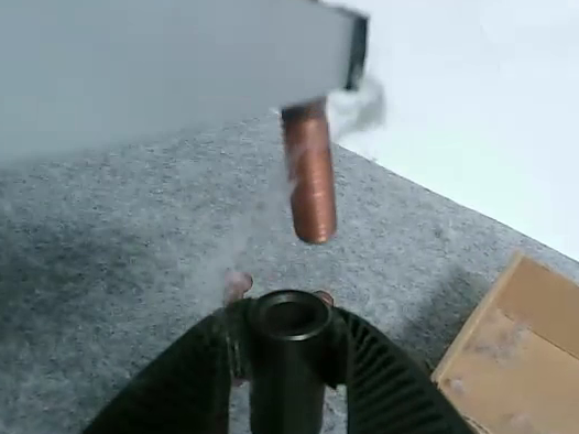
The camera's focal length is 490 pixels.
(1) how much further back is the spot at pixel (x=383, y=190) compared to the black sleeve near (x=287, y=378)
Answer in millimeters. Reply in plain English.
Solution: Roughly 368 mm.
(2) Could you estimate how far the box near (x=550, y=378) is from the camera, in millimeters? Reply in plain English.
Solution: Roughly 308 mm.
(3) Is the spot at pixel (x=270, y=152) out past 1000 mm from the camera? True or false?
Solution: false
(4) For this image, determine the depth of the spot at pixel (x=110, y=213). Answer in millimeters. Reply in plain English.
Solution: Depth: 338 mm.
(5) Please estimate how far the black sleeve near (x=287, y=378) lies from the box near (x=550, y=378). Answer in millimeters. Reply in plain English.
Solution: Roughly 266 mm in a straight line.
